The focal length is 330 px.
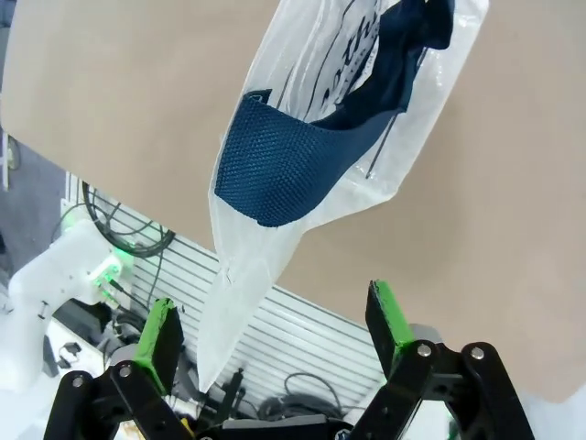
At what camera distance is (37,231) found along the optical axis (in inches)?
78.45

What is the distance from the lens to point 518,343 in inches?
15.12

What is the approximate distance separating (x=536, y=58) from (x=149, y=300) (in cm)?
85.1

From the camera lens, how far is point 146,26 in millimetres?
349

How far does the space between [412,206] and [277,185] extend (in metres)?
0.278

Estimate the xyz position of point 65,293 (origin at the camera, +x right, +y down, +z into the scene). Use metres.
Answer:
(-0.481, 0.142, 0.573)

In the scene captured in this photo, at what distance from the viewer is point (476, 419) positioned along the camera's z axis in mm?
74

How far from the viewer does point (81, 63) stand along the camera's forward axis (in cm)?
39.3

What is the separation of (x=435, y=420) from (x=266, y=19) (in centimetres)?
75.5

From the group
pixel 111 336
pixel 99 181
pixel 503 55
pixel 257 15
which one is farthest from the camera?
pixel 111 336

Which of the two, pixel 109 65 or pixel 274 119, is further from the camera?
pixel 109 65

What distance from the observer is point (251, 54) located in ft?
1.104

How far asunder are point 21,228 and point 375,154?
9.479 feet

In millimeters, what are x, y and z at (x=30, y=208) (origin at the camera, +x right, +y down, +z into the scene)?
(-1971, -134, 1924)

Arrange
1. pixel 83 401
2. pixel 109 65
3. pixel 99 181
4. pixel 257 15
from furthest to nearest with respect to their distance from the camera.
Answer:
pixel 99 181 → pixel 109 65 → pixel 257 15 → pixel 83 401

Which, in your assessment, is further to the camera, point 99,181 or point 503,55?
point 99,181

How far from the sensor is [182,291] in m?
0.699

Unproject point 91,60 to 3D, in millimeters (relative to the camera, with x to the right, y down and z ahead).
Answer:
(-305, -249, 388)

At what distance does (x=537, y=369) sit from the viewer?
0.392m

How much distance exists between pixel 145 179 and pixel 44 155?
26.0 centimetres

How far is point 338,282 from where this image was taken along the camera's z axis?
0.418m

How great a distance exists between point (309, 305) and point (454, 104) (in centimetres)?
46.6

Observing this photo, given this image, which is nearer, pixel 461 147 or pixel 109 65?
pixel 461 147
